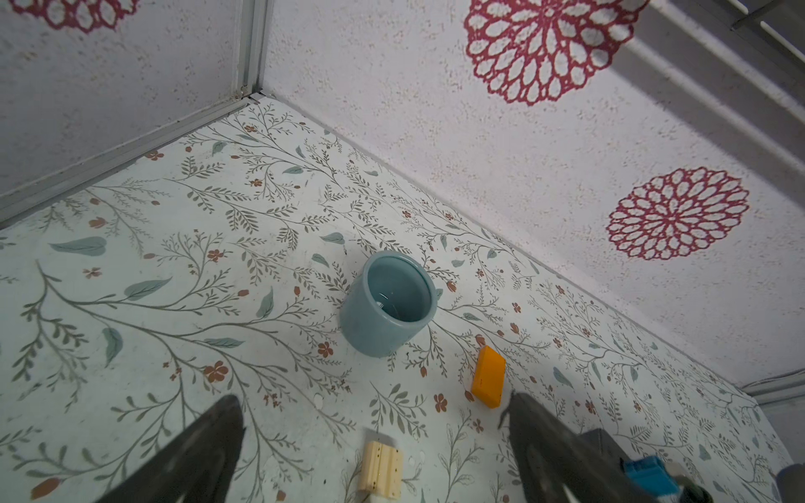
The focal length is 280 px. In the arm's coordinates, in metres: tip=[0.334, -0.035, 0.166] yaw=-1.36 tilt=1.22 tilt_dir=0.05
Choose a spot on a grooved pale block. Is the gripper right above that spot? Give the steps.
Grooved pale block: pixel (382, 468)
Spot straight below the gripper: (285, 469)
Error right in the image: about 0.071 m
Error up in the image: about 0.001 m
Image right, in the arm's axes = (cos(yaw), sin(yaw)) = (cos(-1.36), sin(-1.36)) = (0.209, -0.978)
Image up, in the arm's axes = (-sin(yaw), cos(yaw)) = (0.978, 0.209)
Move = error right * image right + error up * image up = 0.071 * (0.209, -0.978) + 0.001 * (0.978, 0.209) = (0.016, -0.069) m
Goal = tip + move = (0.334, -0.035) + (0.016, -0.069) = (0.350, -0.104) m
Length of the move = sqrt(0.016^2 + (-0.069)^2) = 0.071 m
Lined up (within 0.02 m)? 0.071 >= 0.02, so no
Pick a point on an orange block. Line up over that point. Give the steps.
Orange block: pixel (488, 377)
Spot straight below the gripper: (285, 469)
Error right in the image: about 0.201 m
Error up in the image: about 0.081 m
Image right, in the arm's axes = (cos(yaw), sin(yaw)) = (cos(-1.36), sin(-1.36)) = (0.209, -0.978)
Image up, in the arm's axes = (-sin(yaw), cos(yaw)) = (0.978, 0.209)
Move = error right * image right + error up * image up = 0.201 * (0.209, -0.978) + 0.081 * (0.978, 0.209) = (0.121, -0.180) m
Goal = tip + move = (0.334, -0.035) + (0.121, -0.180) = (0.455, -0.215) m
Length of the move = sqrt(0.121^2 + (-0.180)^2) = 0.217 m
Lined up before moving (within 0.02 m)? 0.217 >= 0.02, so no
